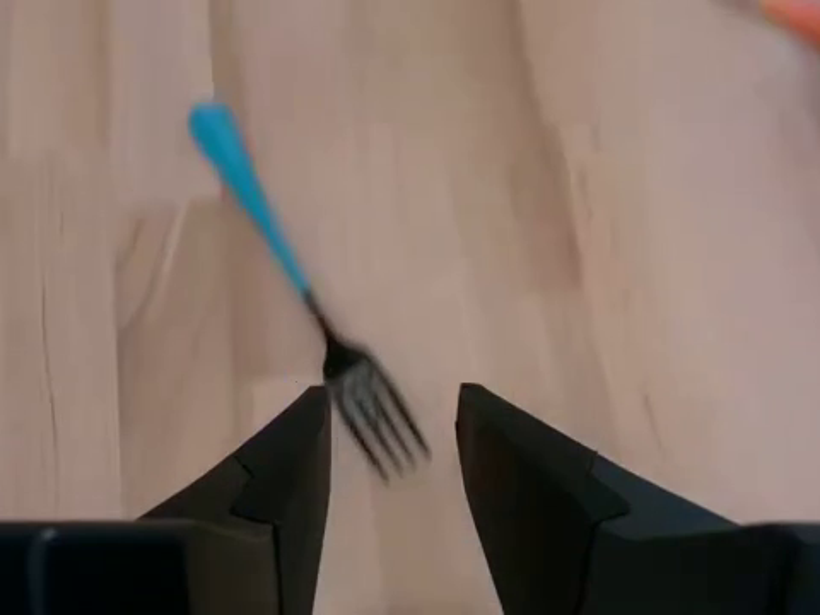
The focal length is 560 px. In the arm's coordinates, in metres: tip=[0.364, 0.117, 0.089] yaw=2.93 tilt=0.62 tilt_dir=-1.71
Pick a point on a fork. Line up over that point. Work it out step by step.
Fork: pixel (364, 395)
Spot straight below the gripper: (392, 430)
Offset right in the image ≈ -0.010 m
Offset up in the image ≈ 0.013 m
Image right, in the arm's axes = (cos(yaw), sin(yaw)) = (cos(2.93), sin(2.93)) = (-0.978, 0.210)
Image up, in the arm's axes = (-sin(yaw), cos(yaw)) = (-0.210, -0.978)
Move = offset right × image right + offset up × image up = -0.010 × (-0.978, 0.210) + 0.013 × (-0.210, -0.978) = (0.007, -0.015) m
New position = tip + move = (0.364, 0.117) + (0.007, -0.015) = (0.371, 0.102) m
Distance to move = √(0.007² + (-0.015)²) = 0.017 m
Lined up to begin with (within 0.02 m)? 0.017 < 0.02, so yes
